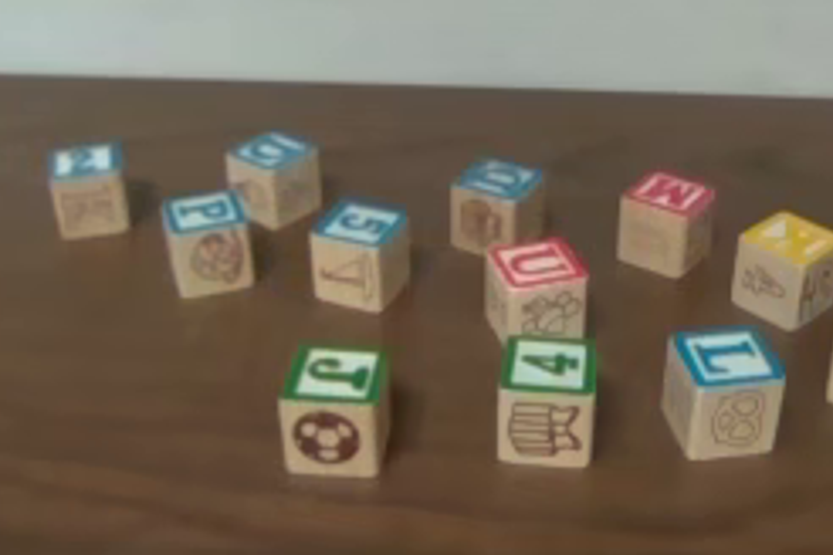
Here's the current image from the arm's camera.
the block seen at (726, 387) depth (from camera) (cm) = 34.6
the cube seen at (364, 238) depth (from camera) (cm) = 42.0
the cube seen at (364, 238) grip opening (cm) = 3.8
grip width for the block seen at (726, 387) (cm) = 3.8
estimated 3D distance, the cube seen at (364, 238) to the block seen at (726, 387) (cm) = 15.0
